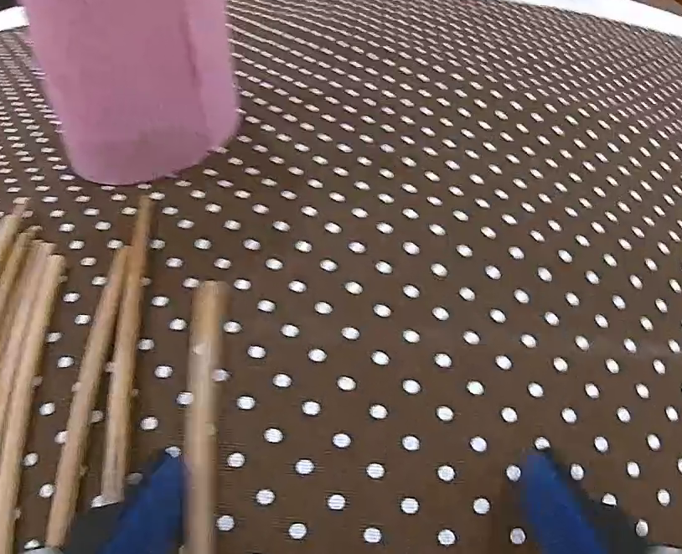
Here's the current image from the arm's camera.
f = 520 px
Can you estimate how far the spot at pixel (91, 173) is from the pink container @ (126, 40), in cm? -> 6.4
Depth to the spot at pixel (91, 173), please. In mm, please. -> 190
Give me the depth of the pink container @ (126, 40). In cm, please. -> 14.6
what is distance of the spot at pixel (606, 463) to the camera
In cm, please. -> 11.6
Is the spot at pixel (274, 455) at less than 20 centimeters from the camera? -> Yes.
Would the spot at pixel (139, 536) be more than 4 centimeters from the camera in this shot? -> Yes.
